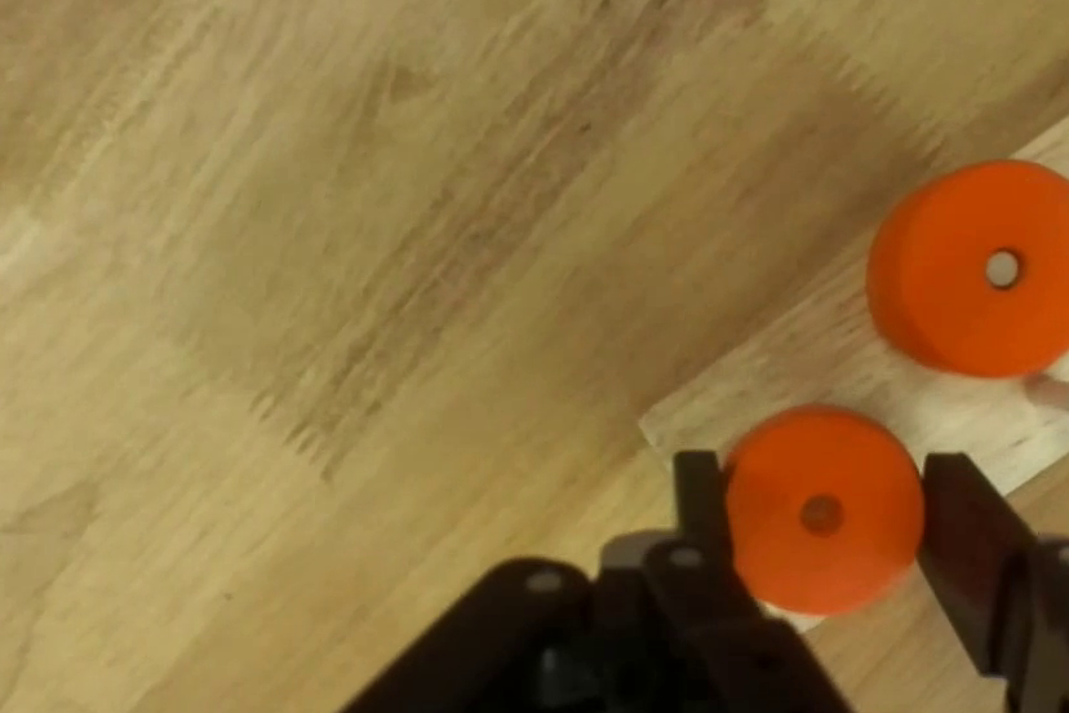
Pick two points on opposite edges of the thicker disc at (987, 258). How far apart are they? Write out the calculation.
Real span ≈ 3.5 cm
Edges: (987, 163), (987, 377)
Span in the image = 377 − 163 = 214 px
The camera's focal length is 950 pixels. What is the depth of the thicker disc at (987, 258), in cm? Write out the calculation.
Distance from the camera = focal length × real span ÷ span in the image = 950 × 3.5 ÷ 214 = 15.5 cm
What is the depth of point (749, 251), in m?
0.190
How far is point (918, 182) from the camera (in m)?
0.189
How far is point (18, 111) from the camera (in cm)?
18.6
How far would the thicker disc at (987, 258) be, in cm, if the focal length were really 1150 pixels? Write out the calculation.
Distance from the camera = focal length × real span ÷ span in the image = 1150 × 3.5 ÷ 214 = 18.8 cm
